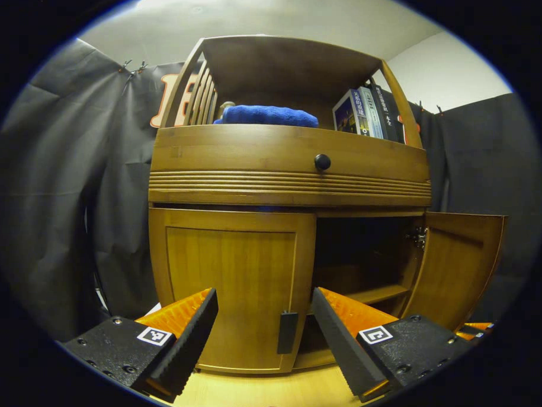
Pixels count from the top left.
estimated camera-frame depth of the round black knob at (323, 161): 264 millimeters
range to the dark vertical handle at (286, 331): 279 millimeters
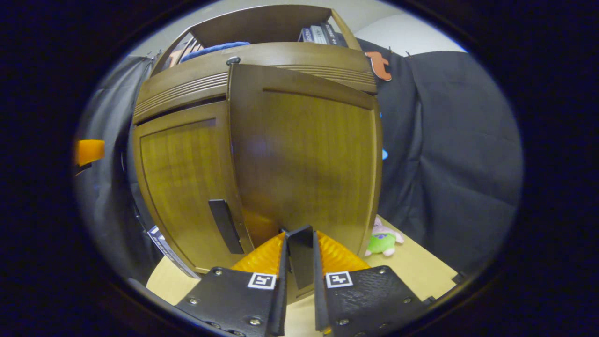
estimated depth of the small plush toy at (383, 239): 444 millimeters
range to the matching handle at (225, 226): 234 millimeters
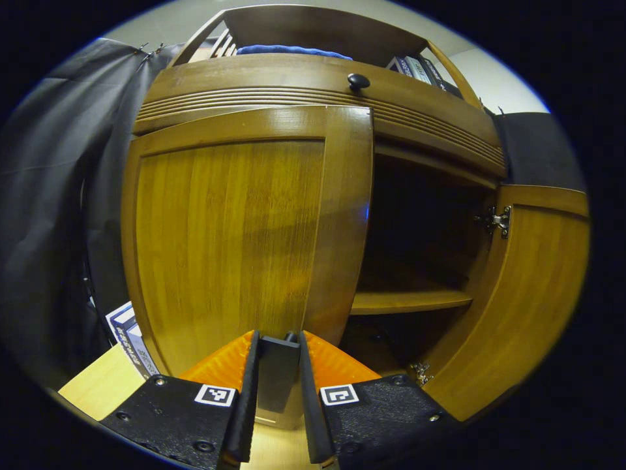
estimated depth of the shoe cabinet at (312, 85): 176 millimeters
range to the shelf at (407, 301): 256 millimeters
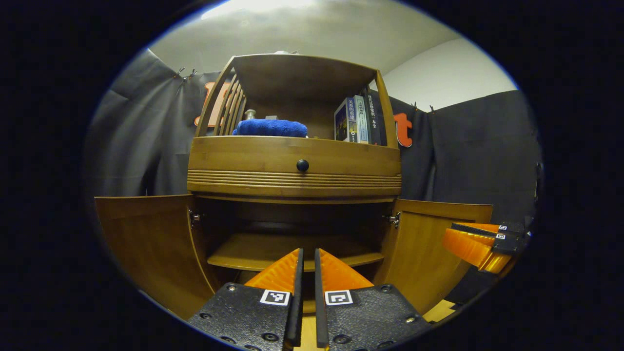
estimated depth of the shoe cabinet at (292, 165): 322 millimeters
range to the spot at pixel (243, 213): 631 millimeters
